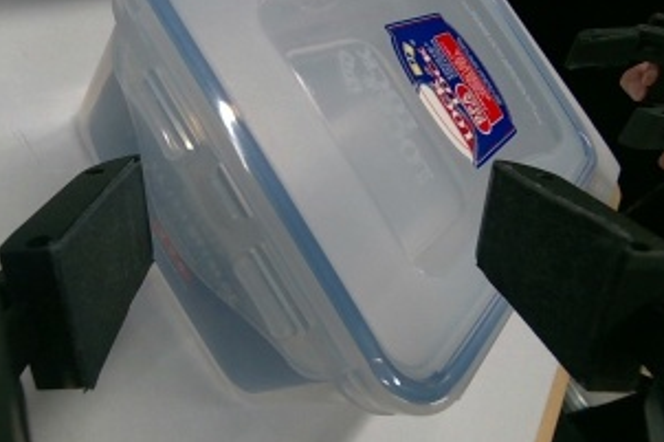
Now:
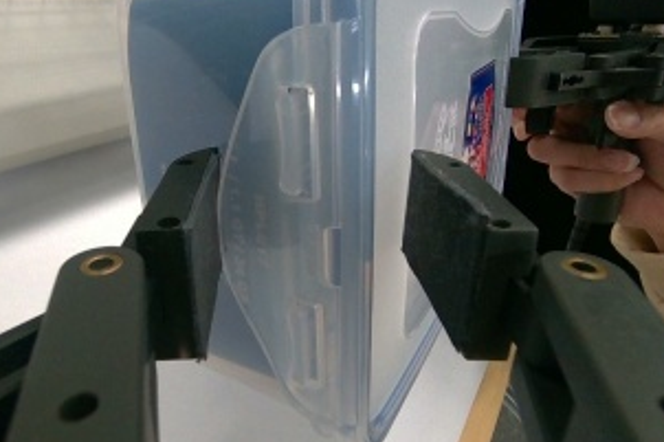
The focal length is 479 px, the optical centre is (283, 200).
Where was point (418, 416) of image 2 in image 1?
hidden
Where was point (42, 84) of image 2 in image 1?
out of view
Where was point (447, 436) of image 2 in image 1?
hidden
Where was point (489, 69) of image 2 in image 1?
moved
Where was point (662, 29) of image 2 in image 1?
out of view
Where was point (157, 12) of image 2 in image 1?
out of view
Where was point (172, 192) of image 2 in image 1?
on the gripper
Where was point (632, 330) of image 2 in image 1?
on the gripper
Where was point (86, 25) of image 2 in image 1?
out of view
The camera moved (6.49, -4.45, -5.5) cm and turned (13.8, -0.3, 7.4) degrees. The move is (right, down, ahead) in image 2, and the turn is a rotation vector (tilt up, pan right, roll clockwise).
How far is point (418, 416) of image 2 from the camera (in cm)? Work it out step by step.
Match in image 1: hidden, so can't triangulate
Depth by eye ≈ 30.9 cm
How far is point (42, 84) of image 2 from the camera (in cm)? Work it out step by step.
Match in image 1: out of view, so can't triangulate
Depth by eye ≈ 30.6 cm
